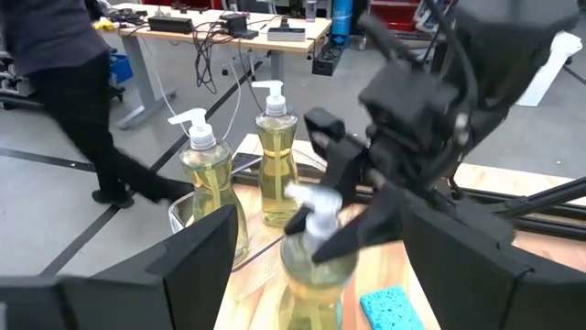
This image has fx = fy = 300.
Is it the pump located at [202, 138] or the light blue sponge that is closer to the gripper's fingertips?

pump

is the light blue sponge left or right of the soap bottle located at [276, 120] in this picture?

right

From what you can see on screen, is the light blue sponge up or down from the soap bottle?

down

